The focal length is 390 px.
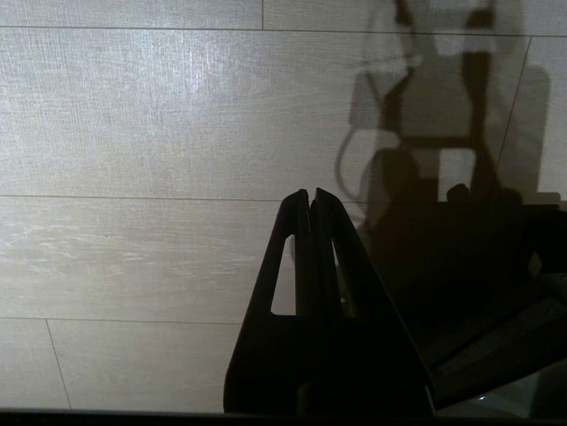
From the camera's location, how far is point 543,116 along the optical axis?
444 millimetres

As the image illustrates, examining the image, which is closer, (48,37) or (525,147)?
(48,37)

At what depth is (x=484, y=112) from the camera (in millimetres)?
443

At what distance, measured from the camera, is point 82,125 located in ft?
1.475

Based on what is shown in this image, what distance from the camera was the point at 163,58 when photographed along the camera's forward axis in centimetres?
42.1

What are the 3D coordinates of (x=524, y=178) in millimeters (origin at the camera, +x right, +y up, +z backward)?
(295, 42, -474)

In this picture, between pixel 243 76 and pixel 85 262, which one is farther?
pixel 85 262

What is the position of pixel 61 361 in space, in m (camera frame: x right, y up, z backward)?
(-0.354, -0.235, -0.599)

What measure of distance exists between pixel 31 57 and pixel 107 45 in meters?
0.089

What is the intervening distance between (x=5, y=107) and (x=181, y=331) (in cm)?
37.0

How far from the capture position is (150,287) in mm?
539

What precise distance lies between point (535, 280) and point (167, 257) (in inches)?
16.46

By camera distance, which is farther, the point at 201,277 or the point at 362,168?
the point at 201,277

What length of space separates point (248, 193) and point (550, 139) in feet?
1.190

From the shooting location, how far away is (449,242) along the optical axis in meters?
0.509

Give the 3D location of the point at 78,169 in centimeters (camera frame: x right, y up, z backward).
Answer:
(-25.3, 5.4, -47.0)

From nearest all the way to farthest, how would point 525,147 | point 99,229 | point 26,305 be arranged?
1. point 525,147
2. point 99,229
3. point 26,305

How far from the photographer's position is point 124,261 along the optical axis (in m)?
0.522

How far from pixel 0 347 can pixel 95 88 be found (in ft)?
1.475

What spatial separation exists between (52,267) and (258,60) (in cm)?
39.6

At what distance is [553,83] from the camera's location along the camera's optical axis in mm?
430

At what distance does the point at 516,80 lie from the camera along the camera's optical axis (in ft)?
1.409

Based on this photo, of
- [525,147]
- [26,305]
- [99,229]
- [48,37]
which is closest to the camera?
[48,37]
